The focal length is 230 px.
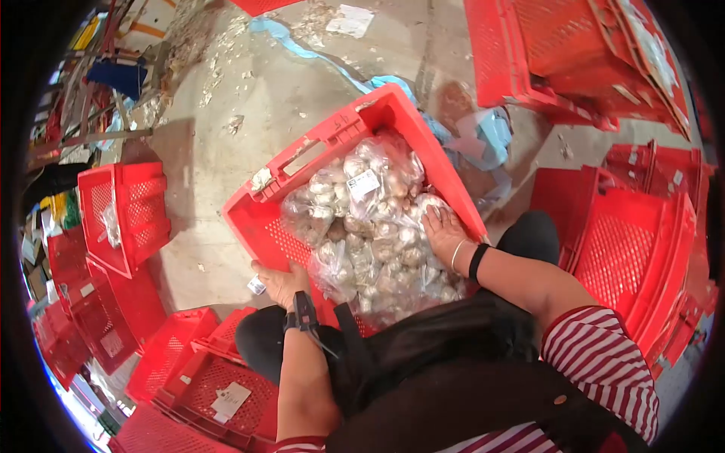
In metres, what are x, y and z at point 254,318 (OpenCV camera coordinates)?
(-0.239, 0.186, 0.407)

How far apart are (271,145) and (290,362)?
614mm

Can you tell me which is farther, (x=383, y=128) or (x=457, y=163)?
(x=457, y=163)

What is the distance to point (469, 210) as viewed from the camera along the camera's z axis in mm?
406

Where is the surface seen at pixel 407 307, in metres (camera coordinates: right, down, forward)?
(0.096, 0.209, 0.585)

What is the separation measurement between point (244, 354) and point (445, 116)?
0.812 metres

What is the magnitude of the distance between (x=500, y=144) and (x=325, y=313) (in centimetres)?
69.3

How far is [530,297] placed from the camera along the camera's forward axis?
27.2 centimetres

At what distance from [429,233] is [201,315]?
3.385 ft

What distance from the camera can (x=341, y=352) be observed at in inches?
14.98

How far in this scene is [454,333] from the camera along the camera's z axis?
1.153ft

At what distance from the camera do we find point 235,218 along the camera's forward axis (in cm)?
44.0

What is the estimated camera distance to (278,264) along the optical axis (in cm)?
48.4

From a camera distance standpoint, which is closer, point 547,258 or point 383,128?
point 547,258

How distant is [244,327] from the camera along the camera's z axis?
0.387 metres

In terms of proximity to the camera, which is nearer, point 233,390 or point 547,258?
point 547,258

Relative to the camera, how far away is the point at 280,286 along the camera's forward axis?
41.7 cm

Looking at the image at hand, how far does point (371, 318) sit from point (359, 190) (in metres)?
0.364

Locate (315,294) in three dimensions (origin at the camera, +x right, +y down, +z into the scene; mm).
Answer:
(-138, 164, 551)

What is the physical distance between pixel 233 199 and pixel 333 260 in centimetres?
29.7

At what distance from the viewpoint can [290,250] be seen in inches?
21.70
